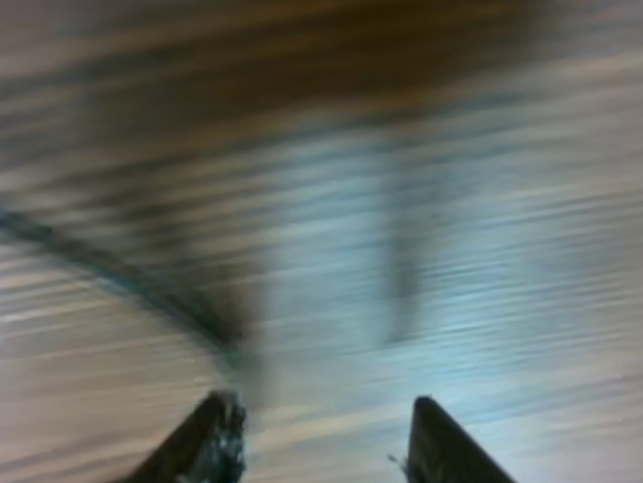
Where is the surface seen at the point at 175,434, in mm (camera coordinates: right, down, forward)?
(-23, 30, 75)

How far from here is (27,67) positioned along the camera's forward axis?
2.77 inches

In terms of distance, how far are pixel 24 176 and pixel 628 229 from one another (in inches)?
4.17

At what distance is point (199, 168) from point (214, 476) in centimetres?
5.2

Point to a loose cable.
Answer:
(39, 244)

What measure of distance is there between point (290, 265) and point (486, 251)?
3.7 cm

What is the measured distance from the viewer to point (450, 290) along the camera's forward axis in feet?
0.315

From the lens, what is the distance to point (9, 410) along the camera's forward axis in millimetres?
130

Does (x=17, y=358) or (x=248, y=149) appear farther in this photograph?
(x=17, y=358)

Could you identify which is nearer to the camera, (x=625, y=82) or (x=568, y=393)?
(x=625, y=82)

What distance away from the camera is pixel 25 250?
93mm

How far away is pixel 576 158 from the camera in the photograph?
0.250 ft

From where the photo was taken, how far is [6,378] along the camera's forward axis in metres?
0.120

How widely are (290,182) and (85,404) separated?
0.090 m

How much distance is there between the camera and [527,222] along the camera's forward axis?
0.085 metres

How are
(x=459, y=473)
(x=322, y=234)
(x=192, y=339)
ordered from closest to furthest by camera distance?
1. (x=459, y=473)
2. (x=322, y=234)
3. (x=192, y=339)

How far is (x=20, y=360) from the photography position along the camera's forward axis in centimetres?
11.5

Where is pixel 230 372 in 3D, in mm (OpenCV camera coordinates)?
(-21, 31, 115)
